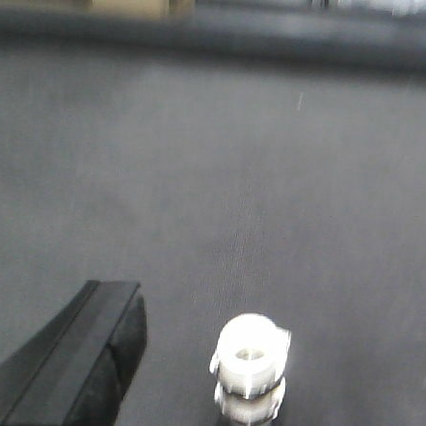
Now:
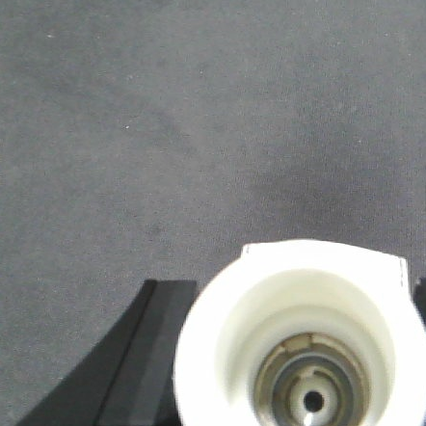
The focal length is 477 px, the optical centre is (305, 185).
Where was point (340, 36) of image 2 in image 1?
[281, 137]
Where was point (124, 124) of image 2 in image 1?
[69, 203]
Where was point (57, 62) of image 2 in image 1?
[8, 155]
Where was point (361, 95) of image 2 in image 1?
[302, 179]
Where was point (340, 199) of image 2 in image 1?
[285, 260]
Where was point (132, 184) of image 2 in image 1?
[69, 253]
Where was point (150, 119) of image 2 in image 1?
[96, 199]
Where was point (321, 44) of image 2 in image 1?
[263, 143]
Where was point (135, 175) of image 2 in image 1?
[74, 245]
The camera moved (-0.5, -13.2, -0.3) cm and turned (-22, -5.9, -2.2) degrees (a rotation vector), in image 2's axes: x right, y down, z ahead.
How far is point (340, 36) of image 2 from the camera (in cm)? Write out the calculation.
Same point in image 1: (281, 137)
Lens distortion: small
Without the rotation = (281, 137) rotated by (22, 5.9, 2.2) degrees = (337, -66)
Disparity in y = -66 - 36 = -102 px
Pixels from centre = -66 - 185 = -251 px
Depth = (focal length · move down - pixels from centre · move ahead) / disparity = (477 · (-13.2) - (-251) · (-0.3)) / (-102) = (-6296.4 - 75.3) / (-102) = -6371.7 / (-102) = 62.5 cm
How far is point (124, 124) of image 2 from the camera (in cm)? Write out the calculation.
Same point in image 1: (69, 203)
Lens distortion: small
Without the rotation = (69, 203) rotated by (22, 5.9, 2.2) degrees = (118, 8)
Disparity in y = 8 - 124 = -116 px
Pixels from centre = 8 - 185 = -177 px
Depth = (focal length · move down - pixels from centre · move ahead) / disparity = (477 · (-13.2) - (-177) · (-0.3)) / (-116) = (-6296.4 - 53.1) / (-116) = -6349.5 / (-116) = 54.7 cm
